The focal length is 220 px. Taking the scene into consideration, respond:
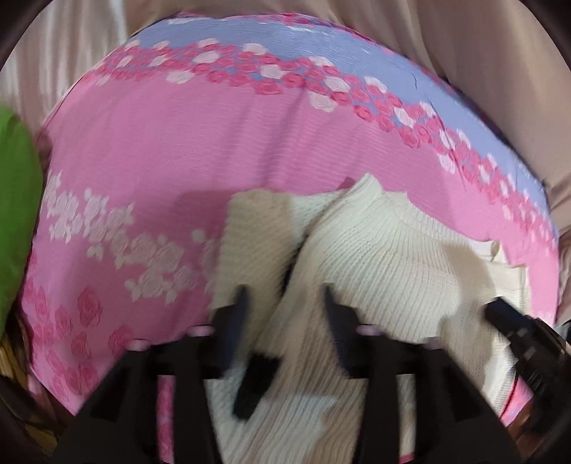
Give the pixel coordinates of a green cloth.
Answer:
[16,214]

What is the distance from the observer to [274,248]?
14.0 centimetres

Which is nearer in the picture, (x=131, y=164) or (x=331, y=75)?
(x=131, y=164)

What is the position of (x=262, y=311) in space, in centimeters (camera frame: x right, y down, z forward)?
(-1.3, 4.8, 12.5)

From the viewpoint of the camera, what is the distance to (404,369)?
2.43 inches

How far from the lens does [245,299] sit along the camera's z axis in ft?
0.339

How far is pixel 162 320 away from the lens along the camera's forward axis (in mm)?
145

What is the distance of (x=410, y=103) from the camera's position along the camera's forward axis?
269mm

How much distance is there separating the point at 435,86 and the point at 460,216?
0.343 metres

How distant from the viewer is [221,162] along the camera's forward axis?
0.188 metres

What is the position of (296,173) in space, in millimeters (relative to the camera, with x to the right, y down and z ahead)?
(11, -54, 196)

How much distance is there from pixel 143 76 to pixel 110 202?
0.693ft

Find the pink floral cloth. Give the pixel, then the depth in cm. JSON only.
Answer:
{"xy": [150, 150], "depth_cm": 18.1}

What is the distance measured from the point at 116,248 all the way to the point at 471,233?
41.4 cm

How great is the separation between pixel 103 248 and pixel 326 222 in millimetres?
198

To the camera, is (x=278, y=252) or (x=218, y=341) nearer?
(x=218, y=341)

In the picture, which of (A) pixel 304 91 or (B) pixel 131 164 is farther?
(A) pixel 304 91

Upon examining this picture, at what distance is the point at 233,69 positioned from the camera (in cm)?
22.9

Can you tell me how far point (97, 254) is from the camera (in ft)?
0.485
